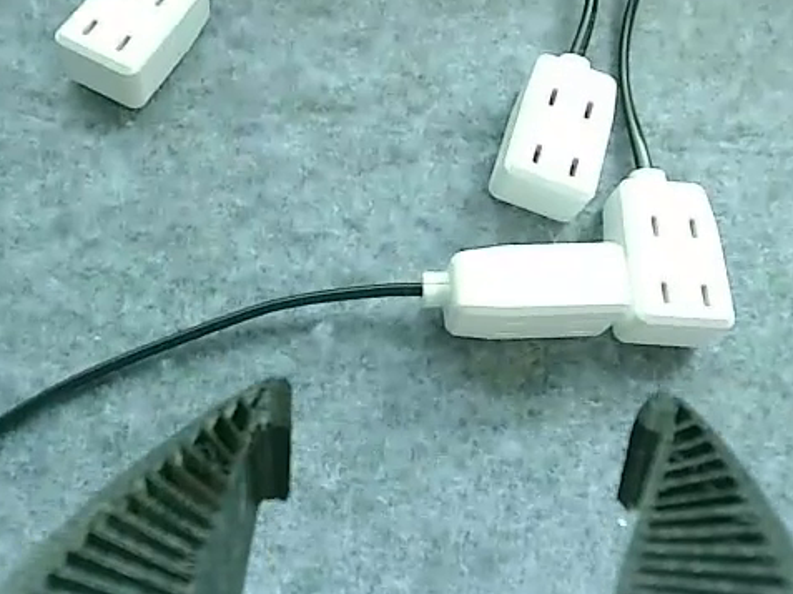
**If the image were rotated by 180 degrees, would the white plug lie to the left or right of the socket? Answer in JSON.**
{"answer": "right"}

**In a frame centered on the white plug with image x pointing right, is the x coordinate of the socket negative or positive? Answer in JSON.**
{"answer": "positive"}

